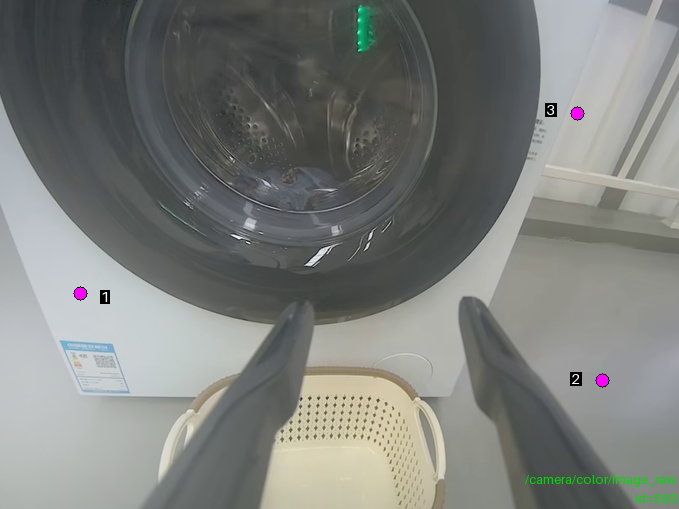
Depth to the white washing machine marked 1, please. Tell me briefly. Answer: About 455mm from the camera.
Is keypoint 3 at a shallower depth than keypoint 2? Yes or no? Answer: no
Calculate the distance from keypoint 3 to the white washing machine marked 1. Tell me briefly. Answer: ~1386mm
